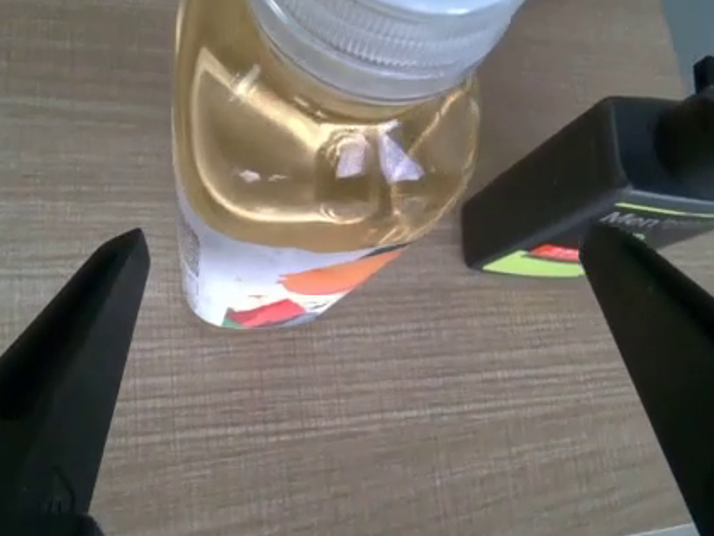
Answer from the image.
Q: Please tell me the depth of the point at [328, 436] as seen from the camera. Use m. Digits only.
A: 0.23
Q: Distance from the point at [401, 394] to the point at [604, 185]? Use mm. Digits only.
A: 118
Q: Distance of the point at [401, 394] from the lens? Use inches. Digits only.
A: 10
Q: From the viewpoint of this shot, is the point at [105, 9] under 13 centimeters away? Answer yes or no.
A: no
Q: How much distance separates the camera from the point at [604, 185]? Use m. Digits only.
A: 0.18
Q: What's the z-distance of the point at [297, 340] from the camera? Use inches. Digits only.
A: 9
